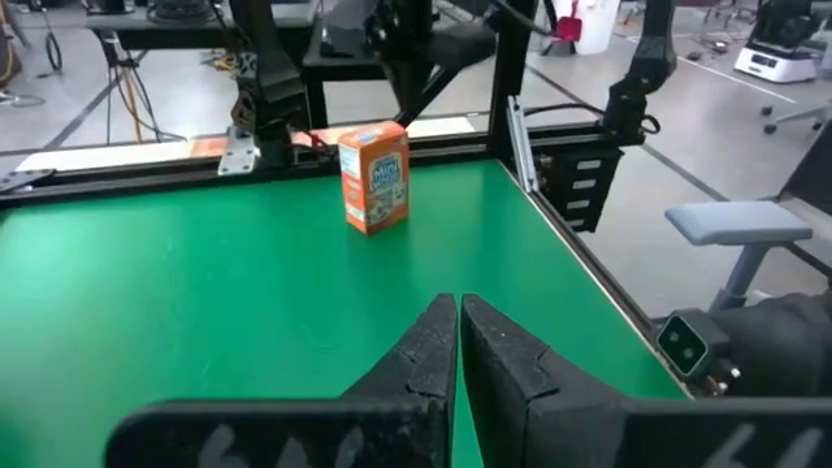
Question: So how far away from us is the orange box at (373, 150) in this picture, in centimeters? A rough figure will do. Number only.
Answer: 48

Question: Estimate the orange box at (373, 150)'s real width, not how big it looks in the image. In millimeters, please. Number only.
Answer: 84

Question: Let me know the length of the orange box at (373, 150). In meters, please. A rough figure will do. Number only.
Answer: 0.13

